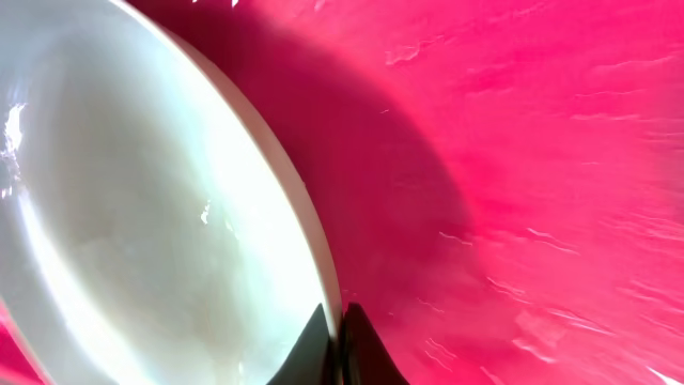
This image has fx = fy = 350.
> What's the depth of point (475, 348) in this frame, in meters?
0.137
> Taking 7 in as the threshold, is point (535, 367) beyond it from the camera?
No
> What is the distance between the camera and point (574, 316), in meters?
0.125
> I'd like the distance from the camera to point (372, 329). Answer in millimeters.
75
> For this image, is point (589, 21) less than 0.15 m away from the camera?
Yes
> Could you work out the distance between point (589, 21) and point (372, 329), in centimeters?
10.7
